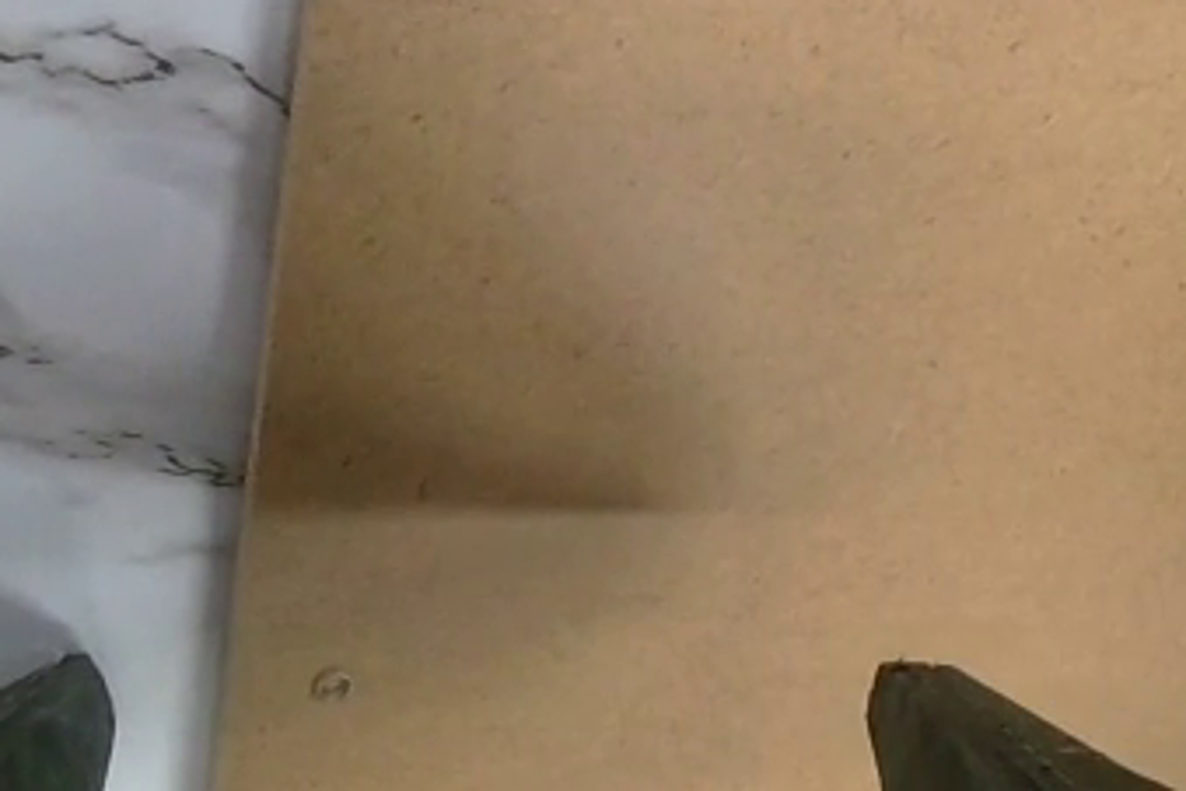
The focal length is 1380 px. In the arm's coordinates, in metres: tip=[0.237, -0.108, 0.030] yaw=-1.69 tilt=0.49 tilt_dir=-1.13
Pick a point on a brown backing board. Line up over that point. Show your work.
Brown backing board: pixel (1002, 176)
Where the gripper would land: (435, 599)
Error right in the image ≈ 0.072 m
Error up in the image ≈ 0.042 m
Image right, in the arm's axes = (cos(yaw), sin(yaw)) = (cos(-1.69), sin(-1.69)) = (-0.119, -0.993)
Image up, in the arm's axes = (-sin(yaw), cos(yaw)) = (0.993, -0.119)
Move = error right × image right + error up × image up = 0.072 × (-0.119, -0.993) + 0.042 × (0.993, -0.119) = (0.033, -0.076) m
Goal = tip + move = (0.237, -0.108) + (0.033, -0.076) = (0.270, -0.184) m
Length of the move = √(0.033² + (-0.076)²) = 0.083 m
Lined up before the move (within 0.02 m)? 0.083 ≥ 0.02, so no
